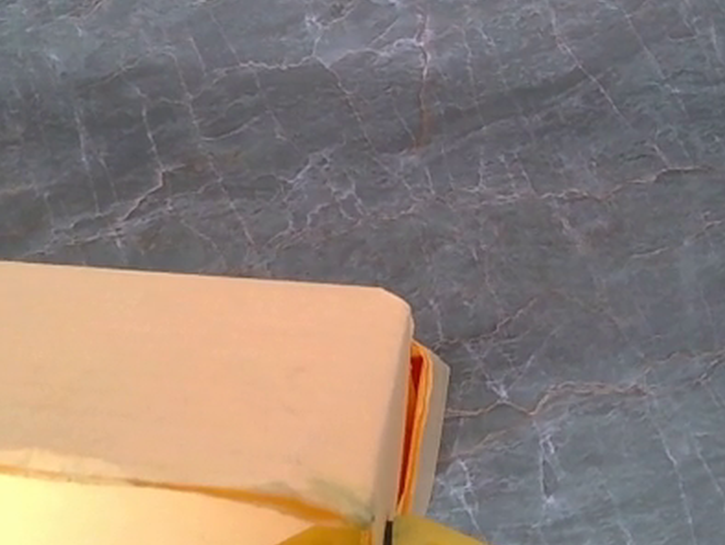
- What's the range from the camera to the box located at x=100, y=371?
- 9.8 centimetres
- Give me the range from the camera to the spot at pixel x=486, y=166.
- 20.5 centimetres
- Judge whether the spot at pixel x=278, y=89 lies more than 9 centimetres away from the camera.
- Yes
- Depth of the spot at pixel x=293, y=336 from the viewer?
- 10.0 centimetres
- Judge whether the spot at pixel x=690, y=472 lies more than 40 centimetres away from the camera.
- No
